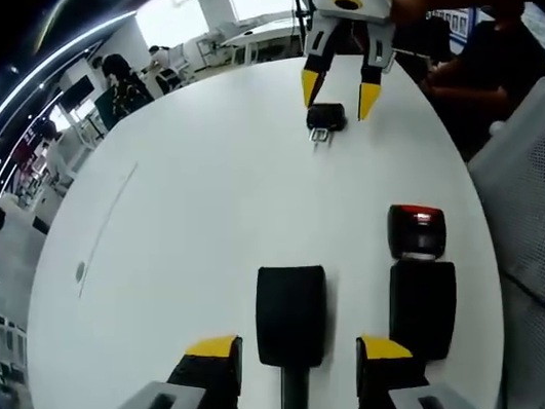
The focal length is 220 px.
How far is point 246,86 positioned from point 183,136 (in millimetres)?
195

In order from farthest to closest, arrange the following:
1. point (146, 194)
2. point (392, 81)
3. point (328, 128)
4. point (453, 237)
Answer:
point (392, 81) > point (146, 194) > point (328, 128) > point (453, 237)

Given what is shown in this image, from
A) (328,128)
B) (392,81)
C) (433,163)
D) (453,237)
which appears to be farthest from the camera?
(392,81)

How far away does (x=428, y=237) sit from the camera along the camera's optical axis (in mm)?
137

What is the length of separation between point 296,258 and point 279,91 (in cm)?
34.5

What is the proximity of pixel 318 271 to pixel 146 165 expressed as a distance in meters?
0.38

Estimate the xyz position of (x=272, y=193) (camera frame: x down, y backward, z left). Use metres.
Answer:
(-0.012, -0.234, 0.000)

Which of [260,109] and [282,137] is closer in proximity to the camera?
[282,137]

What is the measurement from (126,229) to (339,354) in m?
0.32

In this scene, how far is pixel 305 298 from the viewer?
13.3 cm

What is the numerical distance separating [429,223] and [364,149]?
0.13 m

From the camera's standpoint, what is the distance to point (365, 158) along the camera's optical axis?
0.762 ft

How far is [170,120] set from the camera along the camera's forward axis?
0.47m

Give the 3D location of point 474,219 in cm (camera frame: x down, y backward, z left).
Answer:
(0.7, -15.3, -20.7)

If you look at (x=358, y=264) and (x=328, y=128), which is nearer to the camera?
(x=358, y=264)

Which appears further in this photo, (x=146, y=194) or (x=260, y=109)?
(x=260, y=109)

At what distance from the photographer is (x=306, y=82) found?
0.23 m

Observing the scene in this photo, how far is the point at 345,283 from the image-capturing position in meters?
0.16

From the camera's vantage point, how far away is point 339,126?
0.27m

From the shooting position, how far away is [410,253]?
0.468 feet

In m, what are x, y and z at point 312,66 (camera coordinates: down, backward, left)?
(-0.165, -0.216, -0.041)

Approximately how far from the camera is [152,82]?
2.54m

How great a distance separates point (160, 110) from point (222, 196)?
52.3 centimetres
